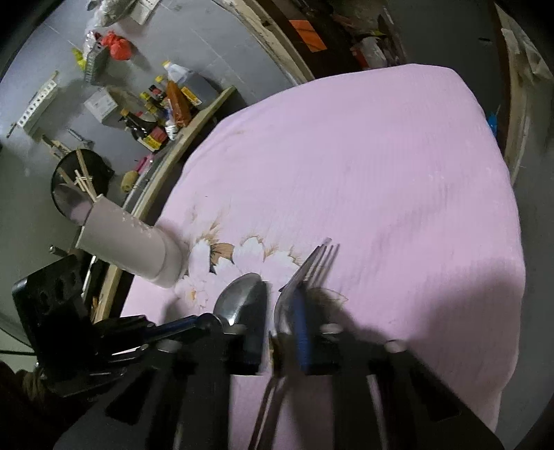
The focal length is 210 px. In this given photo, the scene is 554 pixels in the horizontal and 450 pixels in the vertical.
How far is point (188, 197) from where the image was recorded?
0.293 metres

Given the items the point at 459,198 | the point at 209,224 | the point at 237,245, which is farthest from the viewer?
the point at 209,224

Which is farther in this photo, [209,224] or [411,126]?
[209,224]

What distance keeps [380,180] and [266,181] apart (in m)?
0.111

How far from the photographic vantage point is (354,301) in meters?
0.114

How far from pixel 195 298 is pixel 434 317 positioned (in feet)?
0.636

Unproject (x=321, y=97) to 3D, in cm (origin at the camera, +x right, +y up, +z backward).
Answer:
(5.6, 17.5, -22.9)

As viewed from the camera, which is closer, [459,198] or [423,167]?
[459,198]

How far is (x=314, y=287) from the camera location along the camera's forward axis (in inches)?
5.19

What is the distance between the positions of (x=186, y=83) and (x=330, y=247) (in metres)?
0.741

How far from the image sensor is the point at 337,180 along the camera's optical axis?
16.1 centimetres

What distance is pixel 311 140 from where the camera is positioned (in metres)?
0.201

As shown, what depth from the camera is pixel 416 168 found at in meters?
0.125

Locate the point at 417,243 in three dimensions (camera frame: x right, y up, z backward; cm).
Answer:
(8.2, -0.6, -10.7)

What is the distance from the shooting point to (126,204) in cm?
74.2

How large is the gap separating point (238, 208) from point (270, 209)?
1.68 inches

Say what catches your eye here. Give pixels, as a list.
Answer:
- fork (296,281)

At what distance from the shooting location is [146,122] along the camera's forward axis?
0.671 metres
